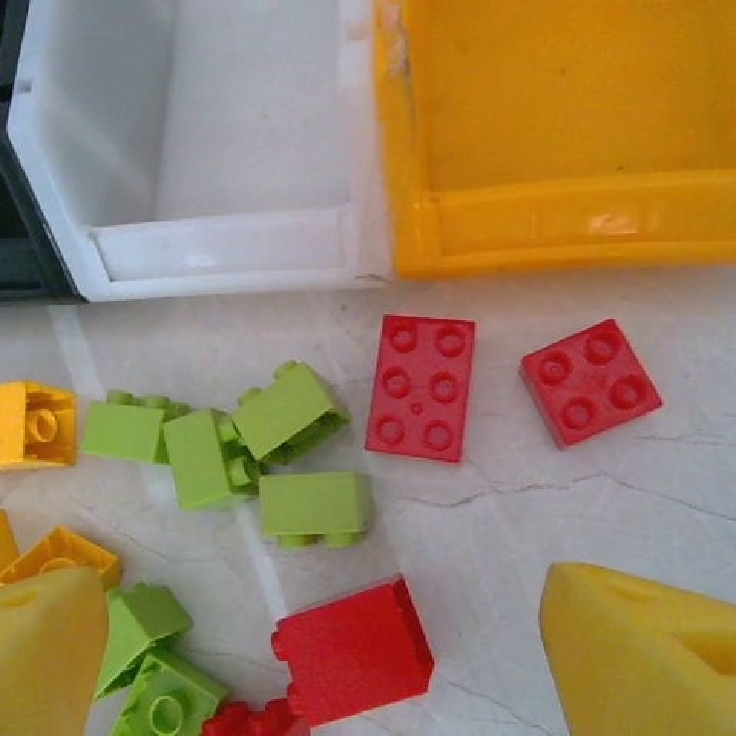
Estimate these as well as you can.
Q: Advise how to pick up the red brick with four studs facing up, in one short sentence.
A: Line the fingers up with two opposite flat sides of the brick, then close them firmly and lift straight up.
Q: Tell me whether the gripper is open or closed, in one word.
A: Open
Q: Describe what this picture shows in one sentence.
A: Red, green and yellow toy building bricks lie on a pale, veined surface in front of black, white and yellow-orange bins, with two yellow gripper fingers at the bottom edges.
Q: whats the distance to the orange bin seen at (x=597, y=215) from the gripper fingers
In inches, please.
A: Around 6 inches.
